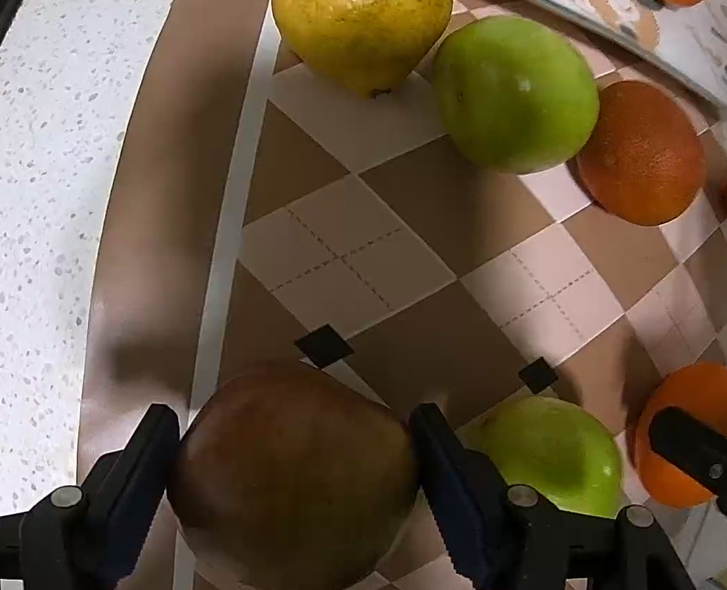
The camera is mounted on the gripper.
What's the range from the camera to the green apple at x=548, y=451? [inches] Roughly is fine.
Roughly 4 inches.

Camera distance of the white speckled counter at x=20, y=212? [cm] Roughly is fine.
The depth is 13 centimeters.

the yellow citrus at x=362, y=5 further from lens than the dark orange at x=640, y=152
No.

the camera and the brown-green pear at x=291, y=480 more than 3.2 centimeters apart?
Yes.

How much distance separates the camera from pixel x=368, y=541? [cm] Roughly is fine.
8 centimeters or so.

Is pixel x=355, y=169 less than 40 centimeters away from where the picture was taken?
Yes.

